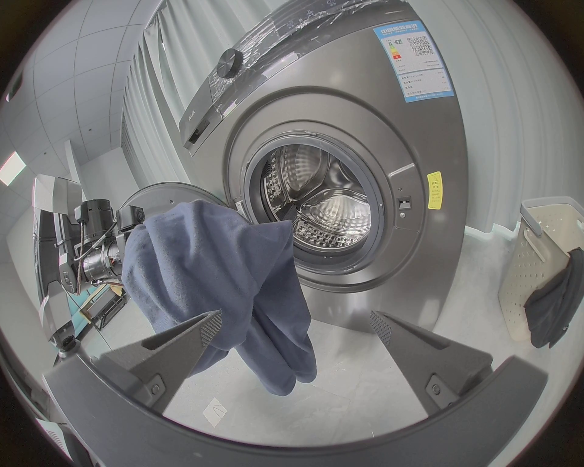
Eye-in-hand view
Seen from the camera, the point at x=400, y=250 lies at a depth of 25.0 cm.
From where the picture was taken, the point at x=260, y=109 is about 23.3 cm away.
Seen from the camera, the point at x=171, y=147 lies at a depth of 106.1 cm.
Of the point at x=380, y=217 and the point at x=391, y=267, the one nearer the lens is the point at x=380, y=217.
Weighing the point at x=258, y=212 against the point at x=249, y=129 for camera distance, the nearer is the point at x=249, y=129.
